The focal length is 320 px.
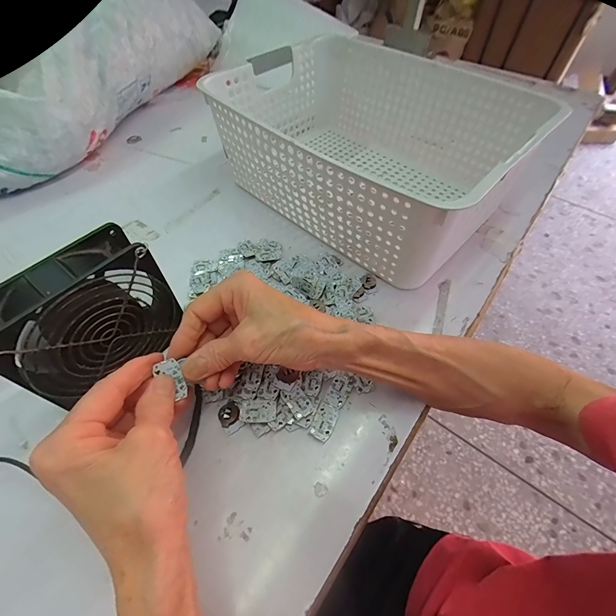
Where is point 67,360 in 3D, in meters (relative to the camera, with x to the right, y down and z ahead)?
(-0.173, 0.038, 0.232)

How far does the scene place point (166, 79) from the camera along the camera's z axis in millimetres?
611

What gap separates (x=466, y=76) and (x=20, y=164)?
586mm

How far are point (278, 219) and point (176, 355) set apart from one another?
0.25 meters

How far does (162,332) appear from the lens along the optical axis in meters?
0.29

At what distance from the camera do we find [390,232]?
11.72 inches

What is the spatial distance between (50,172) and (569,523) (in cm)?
142.2

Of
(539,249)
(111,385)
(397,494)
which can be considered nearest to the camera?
(111,385)

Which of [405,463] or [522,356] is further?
[405,463]

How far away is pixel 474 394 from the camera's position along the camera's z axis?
10.18 inches

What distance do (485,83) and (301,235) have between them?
28.7cm

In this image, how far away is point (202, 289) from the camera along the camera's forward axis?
34.6 cm

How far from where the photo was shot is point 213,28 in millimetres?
655

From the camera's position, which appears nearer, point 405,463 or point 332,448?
point 332,448

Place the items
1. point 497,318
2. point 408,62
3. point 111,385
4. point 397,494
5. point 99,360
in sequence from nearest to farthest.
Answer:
point 111,385, point 99,360, point 408,62, point 397,494, point 497,318

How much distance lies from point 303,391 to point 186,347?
0.342ft

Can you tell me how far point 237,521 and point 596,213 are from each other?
7.514ft

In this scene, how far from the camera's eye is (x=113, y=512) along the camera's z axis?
0.515 feet

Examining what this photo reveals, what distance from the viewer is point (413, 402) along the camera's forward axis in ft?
0.93

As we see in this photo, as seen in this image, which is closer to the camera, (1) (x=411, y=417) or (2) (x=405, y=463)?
(1) (x=411, y=417)

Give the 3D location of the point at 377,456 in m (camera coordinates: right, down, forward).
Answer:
(0.056, 0.119, 0.259)

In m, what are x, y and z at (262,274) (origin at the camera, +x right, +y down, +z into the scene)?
(-0.051, -0.037, 0.361)

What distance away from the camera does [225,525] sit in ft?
0.76
